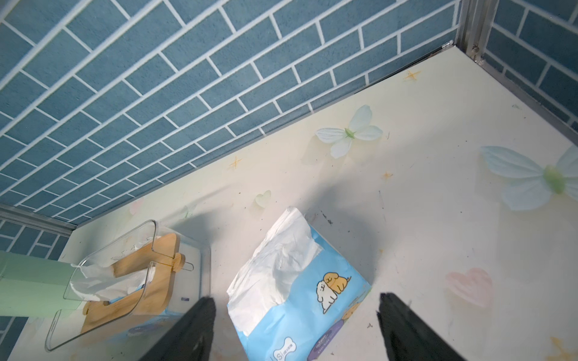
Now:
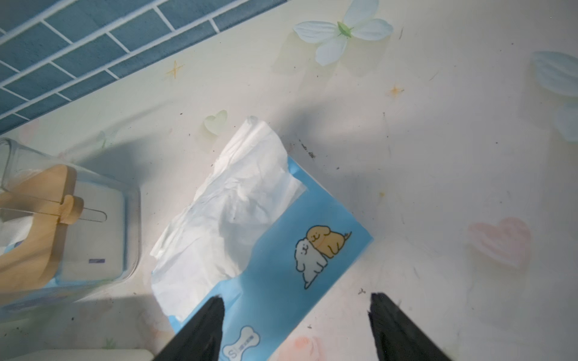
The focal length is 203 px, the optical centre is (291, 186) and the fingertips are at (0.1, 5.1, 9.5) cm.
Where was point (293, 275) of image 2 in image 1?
[315, 304]
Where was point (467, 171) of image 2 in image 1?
[441, 233]
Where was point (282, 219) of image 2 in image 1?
[308, 268]
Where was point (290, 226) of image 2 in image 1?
[313, 273]
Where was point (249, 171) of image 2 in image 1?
[289, 239]
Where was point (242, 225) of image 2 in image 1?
[285, 271]
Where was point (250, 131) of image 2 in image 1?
[288, 214]
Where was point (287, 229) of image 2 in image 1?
[311, 274]
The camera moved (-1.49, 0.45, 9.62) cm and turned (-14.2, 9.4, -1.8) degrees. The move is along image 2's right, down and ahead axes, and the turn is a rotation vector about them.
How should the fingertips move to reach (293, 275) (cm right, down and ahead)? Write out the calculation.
Same point in image 1: (315, 304)
Lens distortion: small, but non-square pixels can throw off triangulation
Depth ≈ 10.9 cm
Right of the camera ≈ 0.1 cm
Down from the camera ≈ 4.4 cm
From the fingertips = (right, down, depth) − fingertips = (0.1, 4.4, 10.9) − (0.1, 5.1, 9.5) = (0.0, -0.7, 1.4) cm
Is that point where the fingertips would close? no
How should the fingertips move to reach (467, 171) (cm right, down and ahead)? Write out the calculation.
Same point in image 1: (441, 233)
Lens distortion: small
With the camera's turn undone = (441, 233) rotated by (14.2, -9.4, 1.8) degrees = (391, 183)
Parallax in x = 391 − 467 = -76 px
Pixels from centre = 391 − 291 = 100 px
Depth = (focal length × move right − pixels from centre × move ahead) / parallax = (203 × (-1.49) − 100 × 9.62) / (-76) = (-302.47 − 962) / (-76) = -1264.47 / (-76) = 16.6 cm
Right of the camera = (x − centre x) × depth / focal length = (467 − 291) × 16.6 / 203 = 14.4 cm
Down from the camera = (y − centre y) × depth / focal length = (171 − 186) × 16.6 / 203 = -1.2 cm
From the fingertips = (right, down, depth) − fingertips = (14.4, -1.2, 16.6) − (0.1, 5.1, 9.5) = (14.3, -6.3, 7.1) cm
Is that point where the fingertips would close? no
